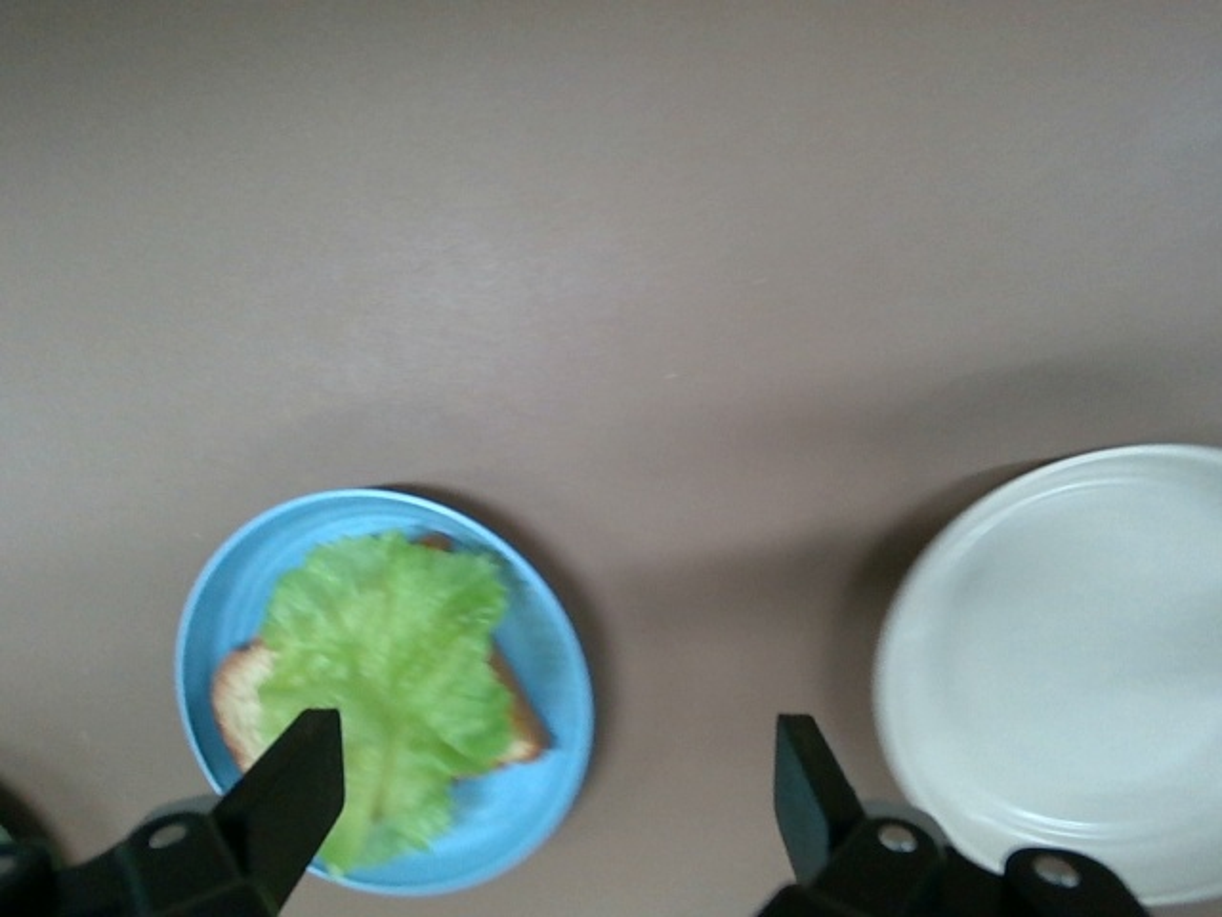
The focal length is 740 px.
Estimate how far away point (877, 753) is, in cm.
33.9
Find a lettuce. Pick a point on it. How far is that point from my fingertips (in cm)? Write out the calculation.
Where the fingertips would meet: at (568, 731), depth ≈ 16.4 cm
Lettuce: at (379, 625), depth ≈ 32.0 cm
Ahead = object depth − fingertip depth = 32.0 − 16.4 = 15.6 cm
Right of the fingertips ≈ -9.3 cm
Down from the fingertips ≈ 1.1 cm
Total distance = √(ahead² + right² + down²) = √(15.6² + (-9.3)² + 1.1²) = 18.2 cm
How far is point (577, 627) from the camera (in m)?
0.348
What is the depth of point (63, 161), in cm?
34.4
